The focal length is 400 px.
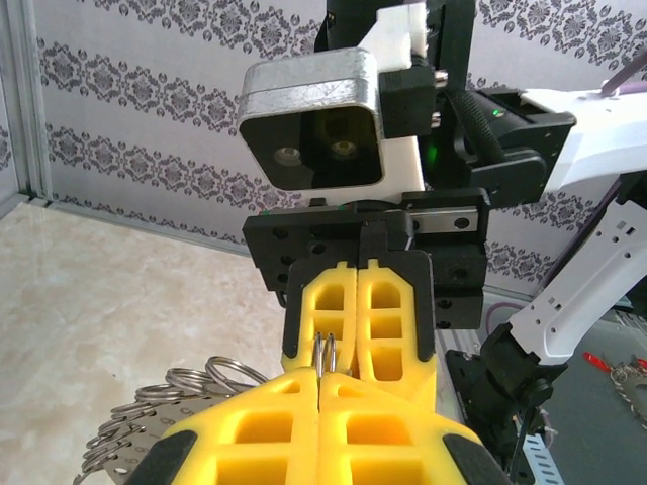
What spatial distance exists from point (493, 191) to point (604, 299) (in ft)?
0.947

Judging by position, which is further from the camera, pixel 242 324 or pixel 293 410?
pixel 242 324

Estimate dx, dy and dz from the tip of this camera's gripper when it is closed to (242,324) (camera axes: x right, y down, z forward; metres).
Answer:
(-0.107, 0.079, 0.475)

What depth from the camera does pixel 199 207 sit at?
74.6 cm

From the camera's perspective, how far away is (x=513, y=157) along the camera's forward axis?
0.221m

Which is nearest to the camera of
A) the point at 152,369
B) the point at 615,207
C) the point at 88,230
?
the point at 615,207

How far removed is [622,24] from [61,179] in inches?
36.93

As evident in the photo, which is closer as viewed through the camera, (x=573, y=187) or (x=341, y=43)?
(x=341, y=43)

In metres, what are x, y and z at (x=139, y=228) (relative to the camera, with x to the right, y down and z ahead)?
(-0.320, -0.031, 0.714)

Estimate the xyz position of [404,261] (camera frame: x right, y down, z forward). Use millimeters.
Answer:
(31, 5, 142)

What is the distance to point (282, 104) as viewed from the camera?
0.115 metres

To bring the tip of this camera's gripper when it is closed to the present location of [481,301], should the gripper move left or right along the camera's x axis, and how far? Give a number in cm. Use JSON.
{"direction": "right", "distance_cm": 7.2}

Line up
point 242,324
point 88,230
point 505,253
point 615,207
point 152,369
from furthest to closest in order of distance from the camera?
point 505,253 > point 88,230 > point 242,324 > point 152,369 > point 615,207

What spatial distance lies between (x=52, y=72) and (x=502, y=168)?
69.0 centimetres

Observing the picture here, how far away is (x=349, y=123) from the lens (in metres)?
0.118

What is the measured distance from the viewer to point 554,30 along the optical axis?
573mm

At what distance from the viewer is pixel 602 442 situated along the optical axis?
582mm

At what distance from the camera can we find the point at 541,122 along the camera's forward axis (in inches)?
9.14

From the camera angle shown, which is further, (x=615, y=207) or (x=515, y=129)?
(x=615, y=207)

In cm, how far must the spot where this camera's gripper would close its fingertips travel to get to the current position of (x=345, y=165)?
7.6

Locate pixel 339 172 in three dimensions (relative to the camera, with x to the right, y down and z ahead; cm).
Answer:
(0.8, -2.6, 14.1)

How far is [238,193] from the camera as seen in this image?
0.730 m

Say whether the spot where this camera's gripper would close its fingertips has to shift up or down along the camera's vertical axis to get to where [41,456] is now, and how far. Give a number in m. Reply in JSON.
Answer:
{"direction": "down", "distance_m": 0.164}

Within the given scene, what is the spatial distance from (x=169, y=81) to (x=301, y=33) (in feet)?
0.721

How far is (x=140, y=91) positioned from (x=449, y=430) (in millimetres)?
699

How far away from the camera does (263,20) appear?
1.876 ft

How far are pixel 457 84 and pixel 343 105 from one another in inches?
5.07
